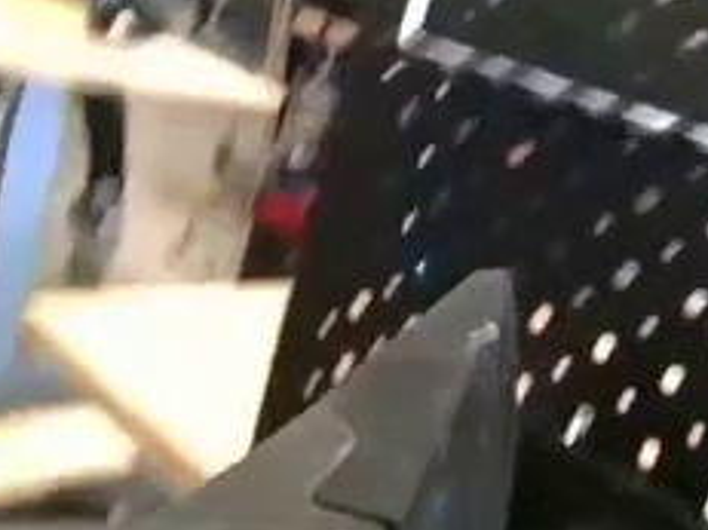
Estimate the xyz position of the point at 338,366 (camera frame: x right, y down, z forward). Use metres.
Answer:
(-0.003, 0.038, 0.393)

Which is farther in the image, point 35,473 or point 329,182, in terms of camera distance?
point 35,473

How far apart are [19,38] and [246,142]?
2013mm

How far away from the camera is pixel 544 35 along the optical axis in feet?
1.061

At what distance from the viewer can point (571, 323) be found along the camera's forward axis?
1.056 ft

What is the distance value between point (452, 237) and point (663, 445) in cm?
10.3

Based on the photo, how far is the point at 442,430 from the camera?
7.3cm

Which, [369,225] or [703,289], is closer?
[703,289]

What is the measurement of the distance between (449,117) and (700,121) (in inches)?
3.76

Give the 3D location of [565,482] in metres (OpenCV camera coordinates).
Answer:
(0.066, 0.067, 0.309)

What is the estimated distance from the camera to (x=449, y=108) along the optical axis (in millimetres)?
351

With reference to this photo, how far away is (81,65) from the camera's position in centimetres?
202.6

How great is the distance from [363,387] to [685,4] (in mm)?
251

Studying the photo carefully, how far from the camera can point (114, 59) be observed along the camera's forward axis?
7.100 ft

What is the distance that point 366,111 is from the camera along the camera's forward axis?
1.239 feet

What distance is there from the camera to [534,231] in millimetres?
329

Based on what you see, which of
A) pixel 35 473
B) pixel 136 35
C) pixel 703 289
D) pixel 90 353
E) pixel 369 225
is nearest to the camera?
pixel 703 289

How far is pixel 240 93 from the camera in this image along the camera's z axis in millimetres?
2190

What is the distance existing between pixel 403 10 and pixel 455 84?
36 millimetres

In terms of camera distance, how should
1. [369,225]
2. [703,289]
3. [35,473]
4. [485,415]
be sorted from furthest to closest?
1. [35,473]
2. [369,225]
3. [703,289]
4. [485,415]

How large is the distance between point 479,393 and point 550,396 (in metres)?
0.251

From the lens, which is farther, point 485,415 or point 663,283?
point 663,283

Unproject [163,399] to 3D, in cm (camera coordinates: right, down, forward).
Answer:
(-14.7, 10.6, 86.4)
